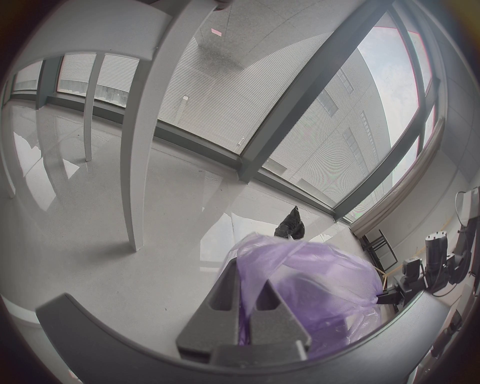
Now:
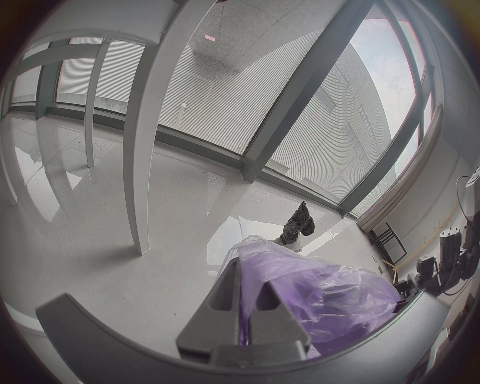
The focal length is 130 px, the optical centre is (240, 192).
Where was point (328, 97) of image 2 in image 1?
[331, 100]
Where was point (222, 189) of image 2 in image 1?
[217, 188]
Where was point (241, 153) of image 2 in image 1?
[238, 153]
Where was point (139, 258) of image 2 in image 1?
[134, 254]
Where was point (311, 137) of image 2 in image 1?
[311, 140]
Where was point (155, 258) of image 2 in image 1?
[149, 254]
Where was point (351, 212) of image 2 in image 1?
[345, 217]
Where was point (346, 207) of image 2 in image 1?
[340, 211]
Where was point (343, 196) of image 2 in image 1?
[339, 200]
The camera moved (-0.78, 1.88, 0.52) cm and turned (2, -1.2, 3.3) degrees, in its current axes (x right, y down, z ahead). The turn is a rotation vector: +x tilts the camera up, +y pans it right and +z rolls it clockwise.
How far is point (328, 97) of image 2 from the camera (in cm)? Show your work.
Same point in image 1: (331, 100)
Lens distortion: too large to triangulate
Depth ≈ 58.3 cm
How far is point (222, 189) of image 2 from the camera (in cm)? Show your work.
Same point in image 1: (217, 188)
Lens distortion: small
Corrected for the turn = (217, 188) rotated by (-2, 1.2, -3.3) degrees = (220, 194)
Parallax in y = 194 - 189 = 5 px, too small to triangulate
Depth ≈ 56.3 cm
